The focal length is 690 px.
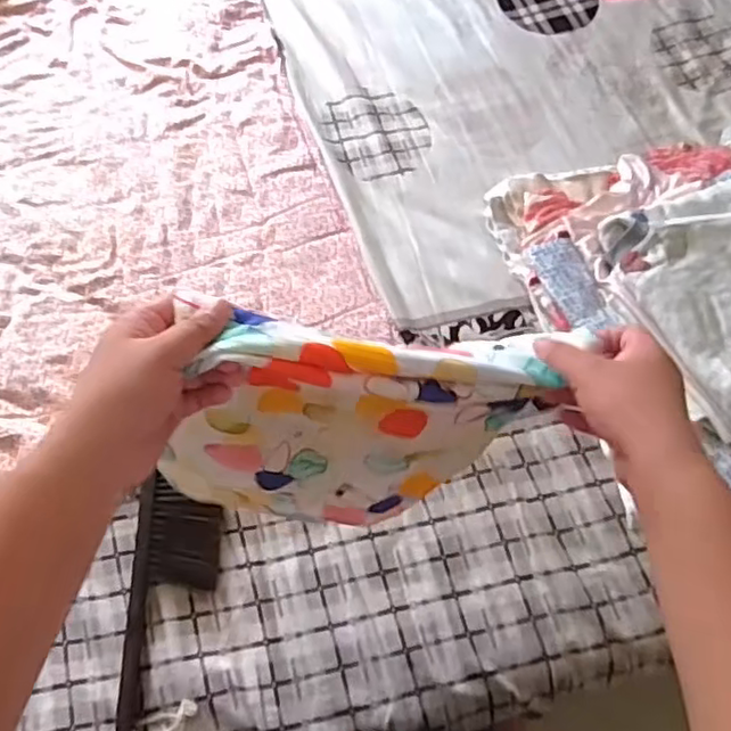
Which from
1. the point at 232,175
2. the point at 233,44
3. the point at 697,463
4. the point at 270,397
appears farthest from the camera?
the point at 233,44

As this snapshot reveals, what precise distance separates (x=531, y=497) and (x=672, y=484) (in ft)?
1.68

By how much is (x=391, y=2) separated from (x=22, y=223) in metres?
0.75

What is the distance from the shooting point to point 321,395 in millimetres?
509

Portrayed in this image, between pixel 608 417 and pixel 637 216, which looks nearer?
pixel 608 417

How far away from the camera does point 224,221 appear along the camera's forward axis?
973mm

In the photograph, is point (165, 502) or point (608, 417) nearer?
point (608, 417)

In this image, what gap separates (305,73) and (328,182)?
0.23 metres

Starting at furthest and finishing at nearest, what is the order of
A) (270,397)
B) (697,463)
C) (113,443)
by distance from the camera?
(270,397) → (697,463) → (113,443)

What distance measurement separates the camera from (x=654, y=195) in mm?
987

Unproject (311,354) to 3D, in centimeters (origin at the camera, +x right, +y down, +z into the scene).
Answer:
(-3.1, -0.8, 38.8)

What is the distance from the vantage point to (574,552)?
33.91 inches

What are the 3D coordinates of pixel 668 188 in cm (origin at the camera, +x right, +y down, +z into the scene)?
(42.6, -25.6, 99.9)

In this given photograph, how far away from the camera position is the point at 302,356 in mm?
388

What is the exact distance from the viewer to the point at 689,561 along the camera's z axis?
0.36m

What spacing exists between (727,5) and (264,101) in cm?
84.9

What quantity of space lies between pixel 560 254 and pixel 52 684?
0.78m

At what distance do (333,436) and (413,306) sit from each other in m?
0.42

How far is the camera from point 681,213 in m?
0.93

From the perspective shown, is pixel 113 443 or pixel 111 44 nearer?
pixel 113 443

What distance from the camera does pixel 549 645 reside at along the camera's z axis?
825 millimetres

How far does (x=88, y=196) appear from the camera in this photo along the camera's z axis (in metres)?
0.97

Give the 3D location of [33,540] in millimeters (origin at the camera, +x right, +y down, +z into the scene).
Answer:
(-151, 78, 315)
